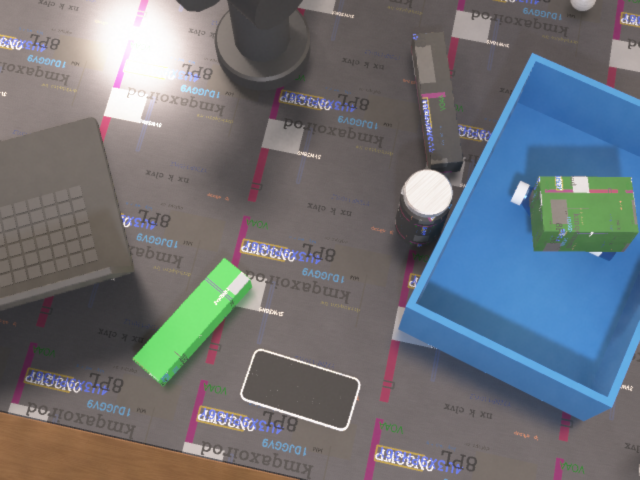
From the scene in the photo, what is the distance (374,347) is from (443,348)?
0.291ft

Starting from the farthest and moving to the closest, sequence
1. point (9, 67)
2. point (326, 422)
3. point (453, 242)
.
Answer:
point (9, 67) > point (453, 242) > point (326, 422)

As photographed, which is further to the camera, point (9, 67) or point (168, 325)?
point (9, 67)

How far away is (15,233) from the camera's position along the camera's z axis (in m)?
1.23

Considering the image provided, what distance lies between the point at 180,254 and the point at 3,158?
28.3 centimetres

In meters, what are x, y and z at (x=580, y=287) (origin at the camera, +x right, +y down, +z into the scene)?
(0.344, 0.063, 1.213)

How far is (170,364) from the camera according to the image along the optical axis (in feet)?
3.76

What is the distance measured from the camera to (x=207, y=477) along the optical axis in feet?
6.33

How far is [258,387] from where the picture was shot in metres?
1.17

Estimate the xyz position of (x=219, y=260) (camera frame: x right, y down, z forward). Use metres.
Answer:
(-0.134, 0.027, 1.230)

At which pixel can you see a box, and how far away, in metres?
[193, 322], 1.162 metres

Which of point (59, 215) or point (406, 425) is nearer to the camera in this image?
point (406, 425)

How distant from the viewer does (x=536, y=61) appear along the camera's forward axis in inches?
46.77

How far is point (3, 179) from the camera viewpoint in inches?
49.42

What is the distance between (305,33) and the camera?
129.9 cm

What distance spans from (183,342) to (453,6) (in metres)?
0.63

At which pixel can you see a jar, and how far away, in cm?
(423, 207), 111.9 cm

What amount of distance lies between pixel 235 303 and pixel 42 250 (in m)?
0.27

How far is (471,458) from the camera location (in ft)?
3.76
